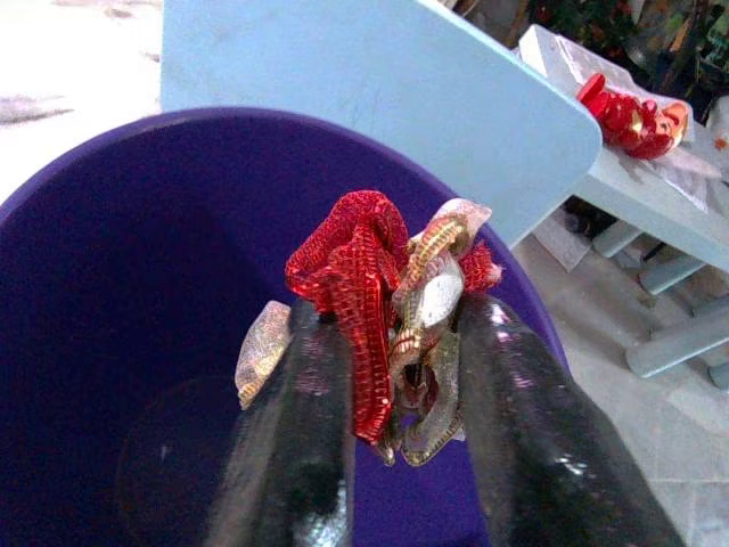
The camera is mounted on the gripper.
[request] Can you measure pixel [541, 164] to the red foil wrapper located at [376, 285]? Tell me briefly.
[reply] approx 35.2 centimeters
[request] Give me the range from the camera to the red foil wrapper located at [376, 285]. Tell me briefly.
[reply] About 8.5 centimeters.
[request] Please tell me the depth of pixel [541, 164] as seen from the camera. Tell me briefly.
[reply] Roughly 39.1 centimeters.
[request] Which one is closer to the lens, pixel [698, 521] or pixel [349, 145], in this image? Tell me briefly.
[reply] Going with pixel [349, 145].
[request] Tell me how far it is between pixel [555, 361] and pixel [119, 135]. Tell me briefly.
[reply] Just about 20.1 centimeters.
[request] What is the depth value of pixel [334, 172]? Tell me briefly.
[reply] Estimated at 29.3 centimeters.
[request] Report the depth value at pixel [119, 135]. Tell me briefly.
[reply] Depth: 20.0 centimeters.
[request] Report the point-to-point distance between pixel [334, 172] and pixel [589, 348]. Tell me briefly.
[reply] Somewhere around 107.0 centimeters.
